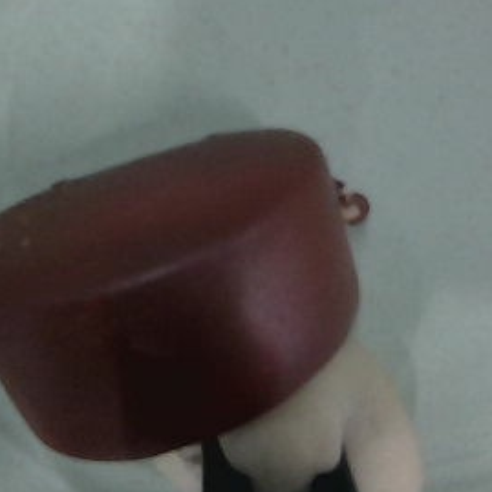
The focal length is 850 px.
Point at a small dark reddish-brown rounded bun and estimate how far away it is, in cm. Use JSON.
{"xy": [158, 297], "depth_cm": 11.7}
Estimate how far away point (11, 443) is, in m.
0.16
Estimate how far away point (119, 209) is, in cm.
12.7
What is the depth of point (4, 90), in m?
0.14
